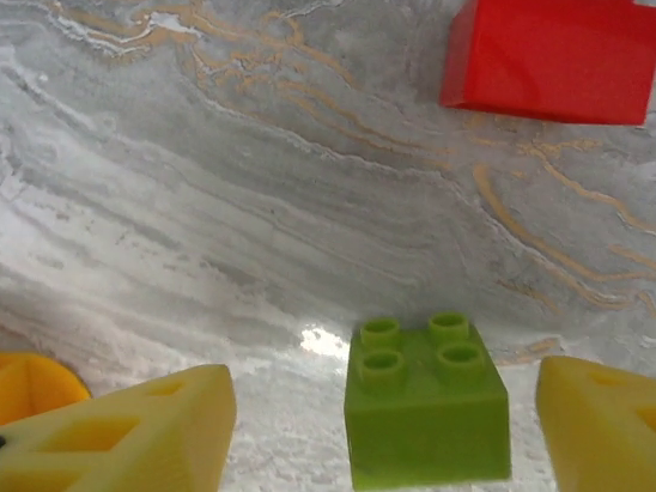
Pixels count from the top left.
**If you stuck a marker halfway between the red brick @ 552,48 and the lime green brick @ 426,413, which side of the marker would the lime green brick @ 426,413 be on, left or right? Return JSON.**
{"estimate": "left"}

**If I tell a helper to swap the lime green brick @ 426,413 with the red brick @ 552,48, in which direction would they carry the red brick @ 552,48 across the image, right or left? Return JSON.**
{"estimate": "left"}

